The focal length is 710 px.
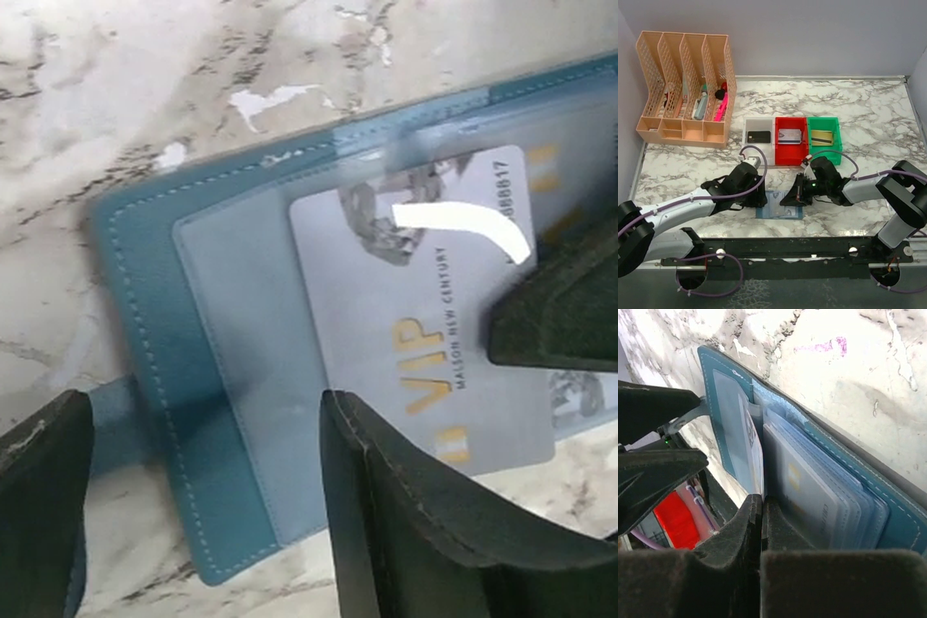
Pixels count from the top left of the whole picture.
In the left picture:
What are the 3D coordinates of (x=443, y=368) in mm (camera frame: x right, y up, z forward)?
(33, -15, 181)

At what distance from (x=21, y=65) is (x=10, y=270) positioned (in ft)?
0.13

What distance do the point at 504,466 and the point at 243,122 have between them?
0.388 feet

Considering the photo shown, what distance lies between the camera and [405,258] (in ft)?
0.55

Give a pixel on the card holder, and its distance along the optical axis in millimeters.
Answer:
(197, 293), 159 millimeters

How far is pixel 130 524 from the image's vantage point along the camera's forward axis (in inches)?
6.72

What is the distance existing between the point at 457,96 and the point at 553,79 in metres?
0.03

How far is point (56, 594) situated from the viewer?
0.11m

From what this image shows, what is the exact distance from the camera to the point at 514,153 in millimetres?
163

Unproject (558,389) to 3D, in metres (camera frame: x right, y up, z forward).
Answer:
(0.069, -0.022, 0.202)

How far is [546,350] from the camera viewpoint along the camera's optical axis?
16.8 cm

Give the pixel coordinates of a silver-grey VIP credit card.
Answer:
(409, 342)

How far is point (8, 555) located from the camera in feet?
0.29

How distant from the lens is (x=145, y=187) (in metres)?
0.15

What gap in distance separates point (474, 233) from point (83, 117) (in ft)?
0.30

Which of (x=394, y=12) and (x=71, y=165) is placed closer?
(x=71, y=165)

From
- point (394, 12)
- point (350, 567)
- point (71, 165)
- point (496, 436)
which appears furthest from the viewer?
point (496, 436)

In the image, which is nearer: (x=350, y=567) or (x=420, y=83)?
(x=350, y=567)

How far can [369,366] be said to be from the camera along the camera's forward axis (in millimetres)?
178
